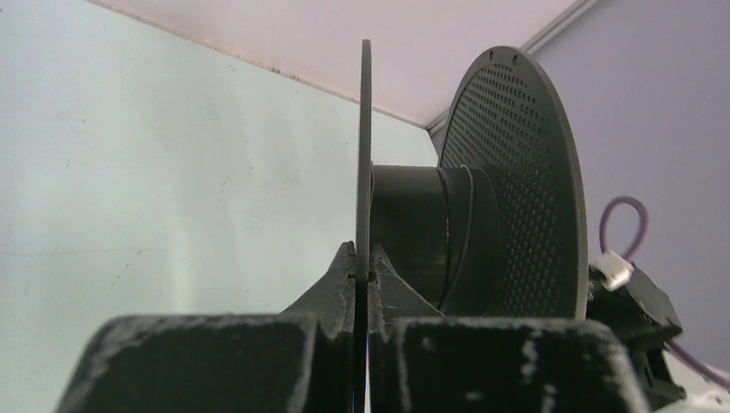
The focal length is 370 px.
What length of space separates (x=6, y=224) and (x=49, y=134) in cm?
11.8

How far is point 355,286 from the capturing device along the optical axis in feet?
0.33

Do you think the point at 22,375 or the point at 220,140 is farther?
the point at 220,140

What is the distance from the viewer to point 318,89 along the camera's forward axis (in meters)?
0.82

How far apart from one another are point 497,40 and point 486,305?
878 mm

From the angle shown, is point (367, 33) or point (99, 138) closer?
point (99, 138)

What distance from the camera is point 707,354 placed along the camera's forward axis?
2.107 ft

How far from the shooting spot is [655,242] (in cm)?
71.0

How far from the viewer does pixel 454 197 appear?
0.540ft

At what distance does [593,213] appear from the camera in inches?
31.24

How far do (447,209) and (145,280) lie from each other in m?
0.38

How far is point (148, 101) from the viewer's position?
522mm

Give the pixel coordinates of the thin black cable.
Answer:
(467, 232)

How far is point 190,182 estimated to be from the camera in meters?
0.50

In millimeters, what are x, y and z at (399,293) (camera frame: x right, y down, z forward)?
(8, 22, 94)

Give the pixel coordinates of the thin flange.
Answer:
[364,155]

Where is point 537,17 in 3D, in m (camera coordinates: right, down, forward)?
(0.391, -0.436, 0.845)

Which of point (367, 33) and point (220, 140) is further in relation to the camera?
point (367, 33)

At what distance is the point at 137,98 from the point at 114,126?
0.207 ft
